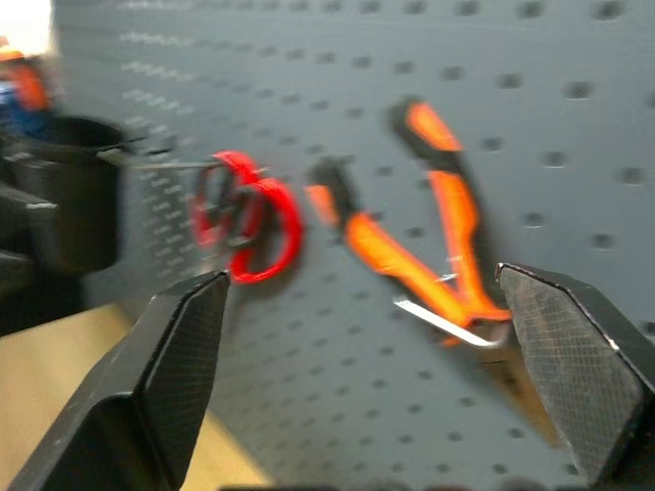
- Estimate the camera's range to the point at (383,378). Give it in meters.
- About 0.260 meters
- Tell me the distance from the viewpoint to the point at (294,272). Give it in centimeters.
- About 28.5 centimeters
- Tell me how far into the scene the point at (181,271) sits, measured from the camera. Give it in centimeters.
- About 39.7 centimeters
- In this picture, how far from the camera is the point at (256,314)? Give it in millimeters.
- About 329 millimeters
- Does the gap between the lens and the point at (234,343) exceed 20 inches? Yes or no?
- No
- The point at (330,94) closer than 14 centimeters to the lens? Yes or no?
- No
